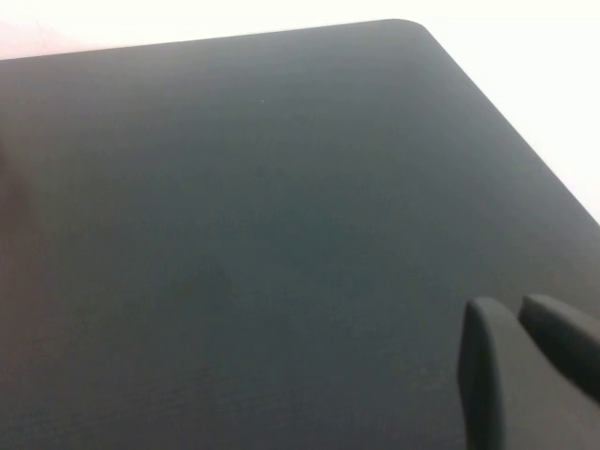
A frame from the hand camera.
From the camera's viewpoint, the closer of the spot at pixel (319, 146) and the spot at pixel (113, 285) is the spot at pixel (113, 285).
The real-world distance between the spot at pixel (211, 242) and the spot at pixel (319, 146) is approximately 129 mm.
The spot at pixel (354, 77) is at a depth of 515 mm.
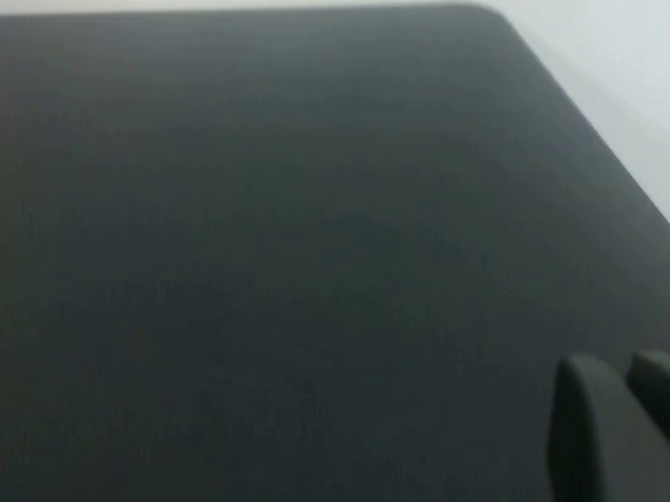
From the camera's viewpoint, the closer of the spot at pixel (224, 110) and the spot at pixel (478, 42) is the spot at pixel (224, 110).
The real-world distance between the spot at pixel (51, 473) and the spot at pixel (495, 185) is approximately 278 mm.
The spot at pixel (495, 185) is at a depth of 426 mm.
